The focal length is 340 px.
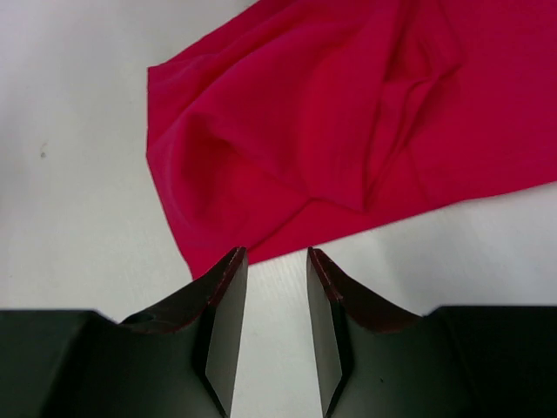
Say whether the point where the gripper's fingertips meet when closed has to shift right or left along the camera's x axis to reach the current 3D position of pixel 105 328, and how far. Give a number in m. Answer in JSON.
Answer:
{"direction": "left", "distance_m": 0.020}

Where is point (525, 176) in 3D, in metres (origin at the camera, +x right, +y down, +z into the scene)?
(0.149, -0.019, 0.203)

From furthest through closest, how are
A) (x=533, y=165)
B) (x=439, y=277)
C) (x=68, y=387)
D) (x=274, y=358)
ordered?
1. (x=274, y=358)
2. (x=439, y=277)
3. (x=533, y=165)
4. (x=68, y=387)

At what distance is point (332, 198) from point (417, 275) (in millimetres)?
77

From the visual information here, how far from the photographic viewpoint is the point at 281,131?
23.8 cm

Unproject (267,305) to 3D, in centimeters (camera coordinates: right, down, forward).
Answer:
(-0.6, 7.7, 27.1)

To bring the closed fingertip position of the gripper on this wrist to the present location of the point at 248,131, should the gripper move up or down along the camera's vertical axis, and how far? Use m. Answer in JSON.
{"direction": "up", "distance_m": 0.072}

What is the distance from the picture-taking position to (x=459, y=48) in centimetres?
21.6

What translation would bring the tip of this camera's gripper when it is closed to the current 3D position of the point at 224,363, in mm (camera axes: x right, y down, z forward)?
(-16, 27, -44)

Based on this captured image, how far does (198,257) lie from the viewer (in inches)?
10.65

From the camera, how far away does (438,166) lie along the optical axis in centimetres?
22.2

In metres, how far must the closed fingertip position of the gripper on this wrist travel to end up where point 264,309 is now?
0.138

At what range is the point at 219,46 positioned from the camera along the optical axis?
0.932ft

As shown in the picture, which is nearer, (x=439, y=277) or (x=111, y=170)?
(x=439, y=277)

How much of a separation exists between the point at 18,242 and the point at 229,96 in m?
0.327

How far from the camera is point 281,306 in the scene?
267mm

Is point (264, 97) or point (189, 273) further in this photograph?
point (189, 273)

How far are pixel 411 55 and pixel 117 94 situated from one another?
27.3cm

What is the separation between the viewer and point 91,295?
341 millimetres

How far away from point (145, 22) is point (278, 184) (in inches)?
8.69

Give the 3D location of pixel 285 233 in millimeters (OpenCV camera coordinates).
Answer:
(8, 20, 260)

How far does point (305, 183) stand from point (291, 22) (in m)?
0.116

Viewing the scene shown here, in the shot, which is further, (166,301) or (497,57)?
(497,57)

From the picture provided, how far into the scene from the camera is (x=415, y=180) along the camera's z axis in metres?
0.228

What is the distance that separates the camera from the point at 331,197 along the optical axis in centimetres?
23.9

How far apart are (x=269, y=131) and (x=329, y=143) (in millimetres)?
43

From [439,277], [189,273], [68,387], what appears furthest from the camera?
[189,273]
